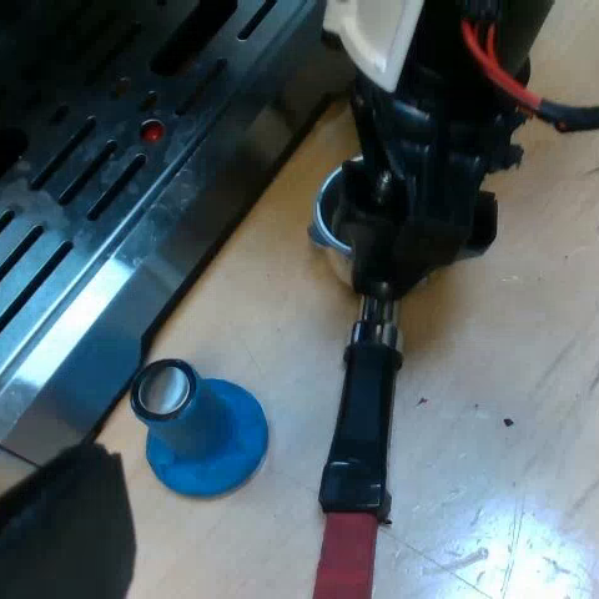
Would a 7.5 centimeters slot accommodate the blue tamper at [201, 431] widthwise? yes
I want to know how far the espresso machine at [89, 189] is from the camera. It's about 32.1 centimeters away.
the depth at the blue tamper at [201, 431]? The camera is 28.6 centimeters from the blue tamper at [201, 431].
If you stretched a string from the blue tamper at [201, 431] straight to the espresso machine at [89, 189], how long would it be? My estimate is 11.7 centimeters.
